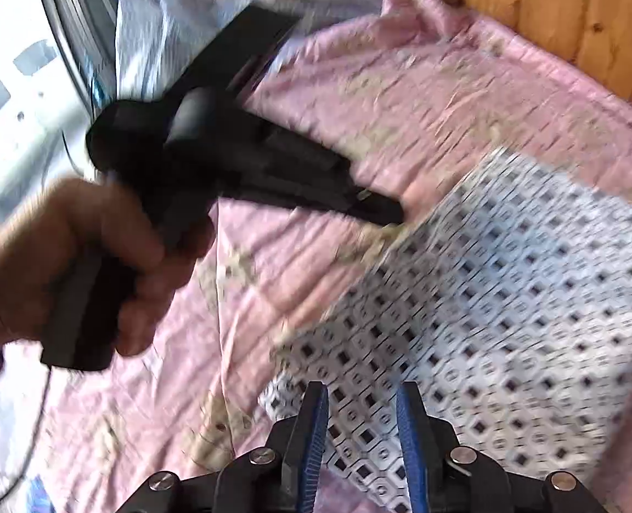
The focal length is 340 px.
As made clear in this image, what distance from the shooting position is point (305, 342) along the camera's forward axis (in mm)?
214

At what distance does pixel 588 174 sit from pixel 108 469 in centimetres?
62.6

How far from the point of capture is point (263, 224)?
36.2 centimetres

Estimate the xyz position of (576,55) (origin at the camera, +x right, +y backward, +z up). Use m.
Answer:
(0.319, -0.285, 0.285)

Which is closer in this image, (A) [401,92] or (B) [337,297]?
(B) [337,297]

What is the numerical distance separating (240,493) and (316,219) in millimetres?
300

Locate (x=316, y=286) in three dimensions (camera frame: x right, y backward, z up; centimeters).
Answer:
(0.1, -30.0, -2.6)

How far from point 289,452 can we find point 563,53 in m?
0.516

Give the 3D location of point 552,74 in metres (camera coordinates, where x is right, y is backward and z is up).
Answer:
(0.312, -0.338, 0.274)

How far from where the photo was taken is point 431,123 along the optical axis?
39.2 cm

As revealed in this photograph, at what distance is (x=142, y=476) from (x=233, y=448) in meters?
0.112

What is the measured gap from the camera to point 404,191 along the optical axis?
0.337 meters

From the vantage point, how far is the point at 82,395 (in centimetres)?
31.0

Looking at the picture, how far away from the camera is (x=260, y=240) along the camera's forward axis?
1.151 feet

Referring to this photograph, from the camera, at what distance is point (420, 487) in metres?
0.063

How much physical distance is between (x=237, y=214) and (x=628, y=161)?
49.1 centimetres

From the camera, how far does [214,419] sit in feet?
0.843

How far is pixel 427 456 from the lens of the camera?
0.070m

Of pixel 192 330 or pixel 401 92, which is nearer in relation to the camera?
pixel 192 330

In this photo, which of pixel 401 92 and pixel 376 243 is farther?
pixel 401 92

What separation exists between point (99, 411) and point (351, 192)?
0.350 metres
